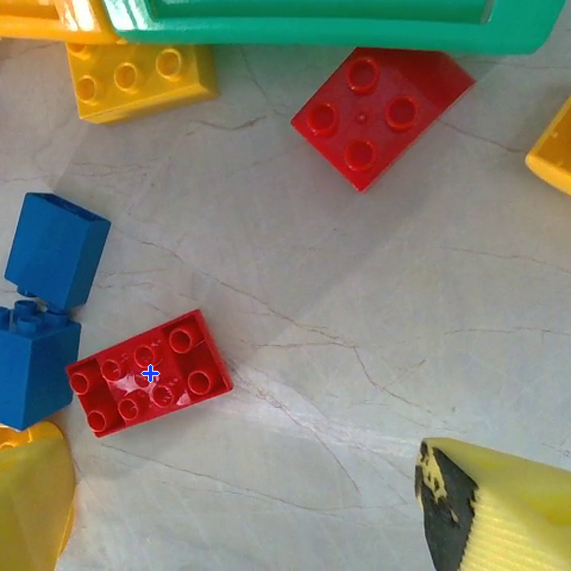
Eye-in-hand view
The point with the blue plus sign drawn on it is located 8.8 centimeters from the end effector's fingertips.
